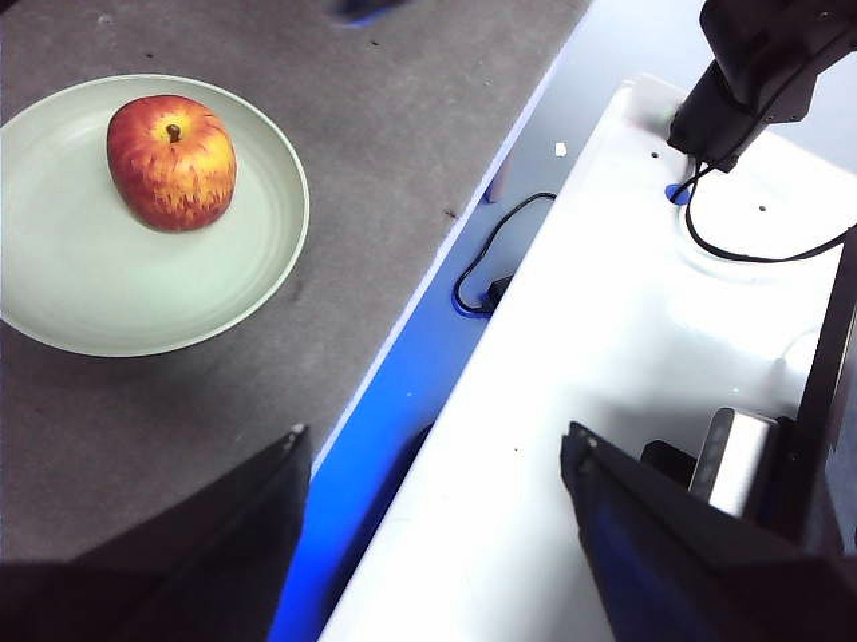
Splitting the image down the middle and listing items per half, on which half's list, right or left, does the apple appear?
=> Left.
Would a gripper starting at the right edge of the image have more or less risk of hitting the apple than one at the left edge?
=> Less.
